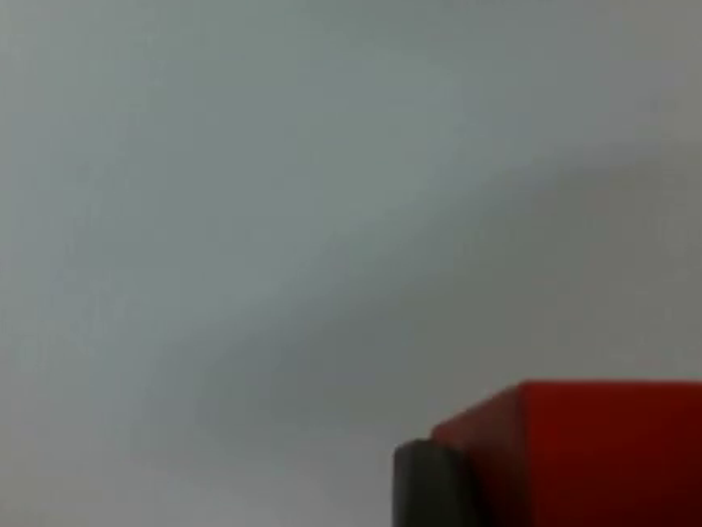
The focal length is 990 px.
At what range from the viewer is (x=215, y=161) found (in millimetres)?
188

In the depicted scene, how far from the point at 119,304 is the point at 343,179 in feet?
0.161

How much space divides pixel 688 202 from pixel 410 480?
0.114 metres

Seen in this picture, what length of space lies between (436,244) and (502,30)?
0.044m

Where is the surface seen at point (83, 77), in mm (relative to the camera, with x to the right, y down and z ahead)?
(-51, -36, 187)

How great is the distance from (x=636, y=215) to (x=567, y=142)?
0.75 inches

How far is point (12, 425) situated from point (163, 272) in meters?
0.040

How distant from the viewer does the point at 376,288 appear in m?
0.190

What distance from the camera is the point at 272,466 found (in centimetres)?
18.7

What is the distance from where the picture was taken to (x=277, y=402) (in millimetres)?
187

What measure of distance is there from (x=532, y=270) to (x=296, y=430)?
0.178ft

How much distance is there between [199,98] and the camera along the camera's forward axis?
18.9cm

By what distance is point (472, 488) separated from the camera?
100mm

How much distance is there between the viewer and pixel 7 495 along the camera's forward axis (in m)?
0.183

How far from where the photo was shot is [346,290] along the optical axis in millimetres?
189

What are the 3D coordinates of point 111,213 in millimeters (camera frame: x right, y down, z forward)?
(-46, -9, 186)

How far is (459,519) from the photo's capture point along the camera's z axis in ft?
0.308

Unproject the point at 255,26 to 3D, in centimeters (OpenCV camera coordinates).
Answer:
(-1.8, -4.6, 19.0)
